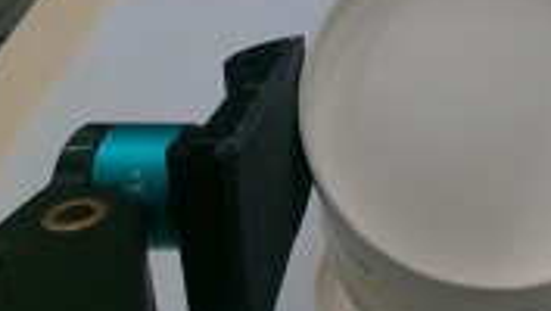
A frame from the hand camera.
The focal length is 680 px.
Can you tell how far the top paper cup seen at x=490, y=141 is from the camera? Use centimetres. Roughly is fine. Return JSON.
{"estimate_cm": 8}
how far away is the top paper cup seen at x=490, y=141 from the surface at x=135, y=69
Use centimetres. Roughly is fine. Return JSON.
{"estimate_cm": 42}
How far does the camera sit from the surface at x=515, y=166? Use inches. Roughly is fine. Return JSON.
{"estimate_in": 3}
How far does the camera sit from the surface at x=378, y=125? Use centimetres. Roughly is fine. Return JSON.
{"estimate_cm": 8}
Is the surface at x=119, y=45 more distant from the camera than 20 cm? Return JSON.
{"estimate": true}
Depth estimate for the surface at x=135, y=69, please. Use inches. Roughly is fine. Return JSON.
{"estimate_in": 19}
